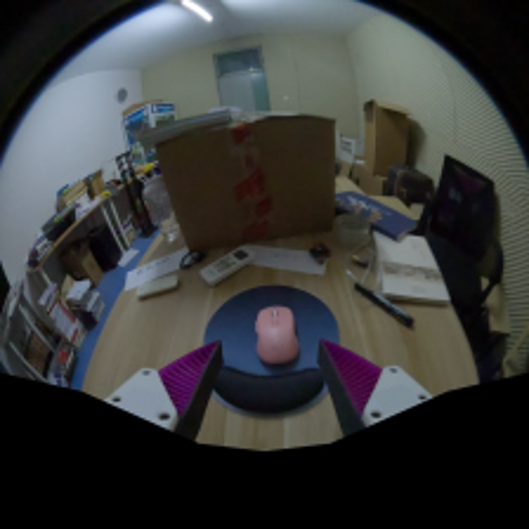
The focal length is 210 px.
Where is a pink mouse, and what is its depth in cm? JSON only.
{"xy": [277, 343], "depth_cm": 27.6}
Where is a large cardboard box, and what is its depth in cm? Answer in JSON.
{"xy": [270, 178], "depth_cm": 44.8}
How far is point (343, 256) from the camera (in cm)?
46.9
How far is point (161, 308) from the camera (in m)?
0.408
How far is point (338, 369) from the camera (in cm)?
10.4
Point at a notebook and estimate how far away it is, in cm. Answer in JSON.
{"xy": [409, 270], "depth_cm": 37.9}
